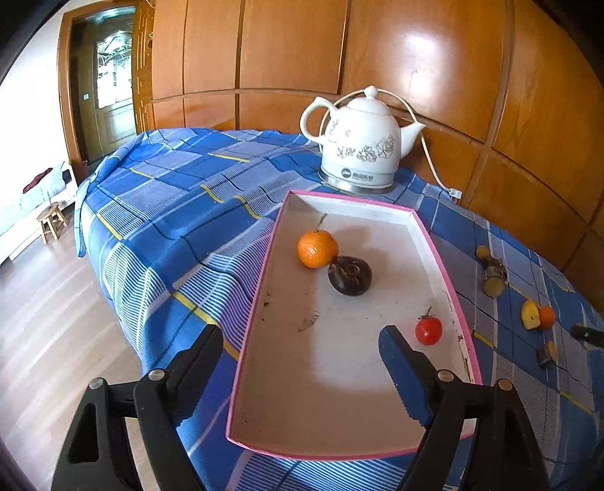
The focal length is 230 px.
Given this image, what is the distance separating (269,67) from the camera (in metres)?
0.507

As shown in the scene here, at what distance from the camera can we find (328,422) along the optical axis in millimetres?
135

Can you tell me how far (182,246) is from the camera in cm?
22.9

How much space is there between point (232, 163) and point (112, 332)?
788 mm

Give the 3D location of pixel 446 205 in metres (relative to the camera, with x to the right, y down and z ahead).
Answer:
(0.312, -0.124, 0.413)

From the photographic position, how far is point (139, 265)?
0.732ft

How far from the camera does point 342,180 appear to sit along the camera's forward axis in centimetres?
39.2

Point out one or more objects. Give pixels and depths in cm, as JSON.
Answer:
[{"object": "white kettle", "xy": [358, 147], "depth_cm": 34.1}, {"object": "small red tomato", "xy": [428, 330], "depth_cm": 17.3}, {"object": "pink-rimmed tray", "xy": [260, 302], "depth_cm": 19.1}, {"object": "blue checked blanket", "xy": [181, 211], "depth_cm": 29.9}, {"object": "dark purple fruit", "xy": [349, 279], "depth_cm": 20.4}, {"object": "orange", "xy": [317, 249], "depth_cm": 22.3}]

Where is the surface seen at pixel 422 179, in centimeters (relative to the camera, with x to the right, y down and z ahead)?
(30.1, -20.6, 48.9)

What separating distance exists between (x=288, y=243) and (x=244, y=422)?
195mm

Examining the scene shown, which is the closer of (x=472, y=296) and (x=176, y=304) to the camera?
(x=176, y=304)

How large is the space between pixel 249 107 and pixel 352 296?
0.732 m

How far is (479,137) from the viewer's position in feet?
1.117

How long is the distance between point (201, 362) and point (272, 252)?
158 millimetres

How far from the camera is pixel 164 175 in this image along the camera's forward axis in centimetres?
42.3

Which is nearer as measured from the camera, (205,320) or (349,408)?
(349,408)

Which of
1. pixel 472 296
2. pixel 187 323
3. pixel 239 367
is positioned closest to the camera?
pixel 239 367

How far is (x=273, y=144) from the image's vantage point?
57.7 cm
